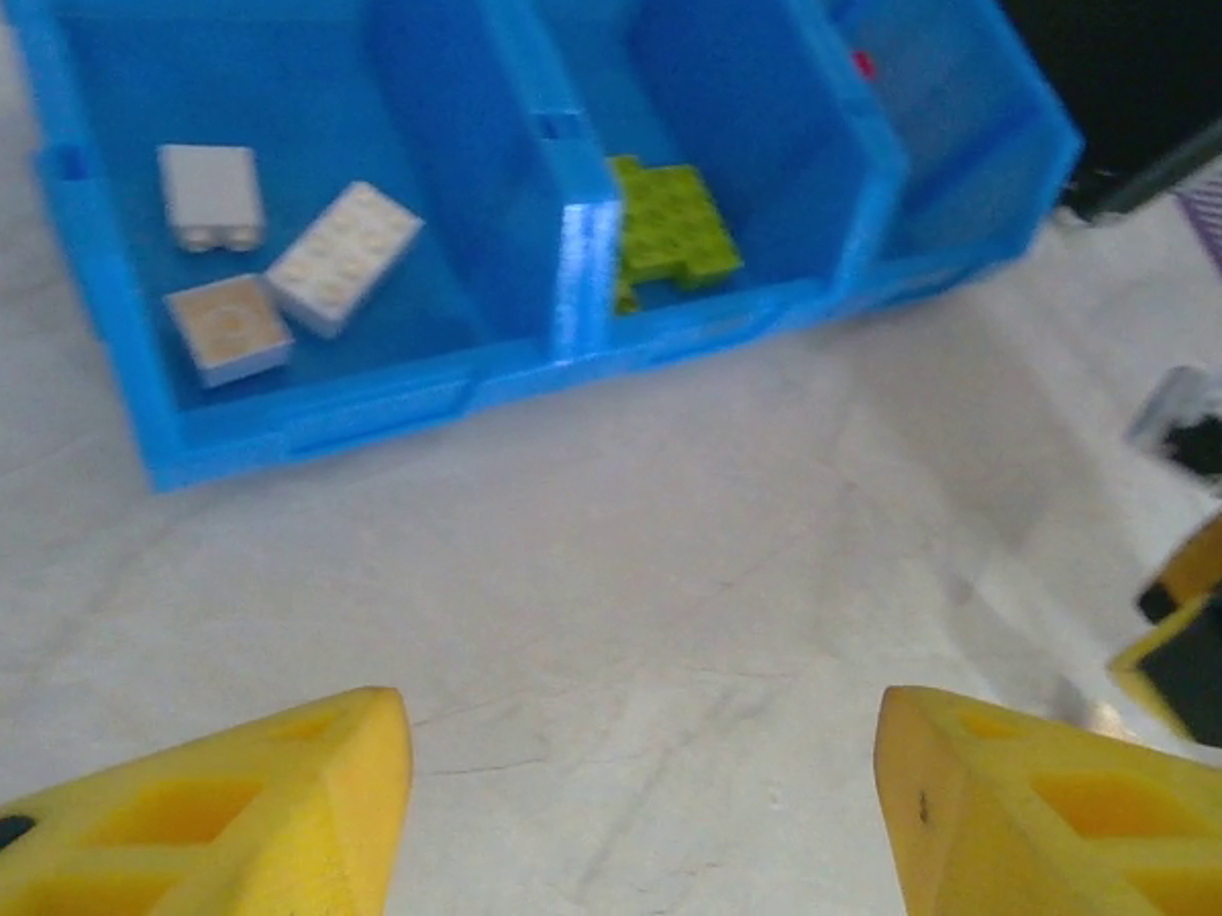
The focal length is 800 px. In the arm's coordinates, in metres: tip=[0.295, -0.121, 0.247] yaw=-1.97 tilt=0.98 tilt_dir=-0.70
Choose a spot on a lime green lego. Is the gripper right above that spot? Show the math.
Lime green lego: at (676, 241)
Spot straight below the gripper: (377, 796)
Gap right in the picture: about 0.106 m
Gap up in the picture: about 0.253 m
Picture right, in the arm's axes = (cos(yaw), sin(yaw)) = (cos(-1.97), sin(-1.97)) = (-0.389, -0.921)
Picture up, in the arm's axes = (-sin(yaw), cos(yaw)) = (0.921, -0.389)
Move = gap right * picture right + gap up * picture up = 0.106 * (-0.389, -0.921) + 0.253 * (0.921, -0.389) = (0.192, -0.196) m
Target = tip + move = (0.295, -0.121) + (0.192, -0.196) = (0.487, -0.317) m
Distance to move = sqrt(0.192^2 + (-0.196)^2) = 0.274 m
Lined up (within 0.02 m)? 0.274 >= 0.02, so no
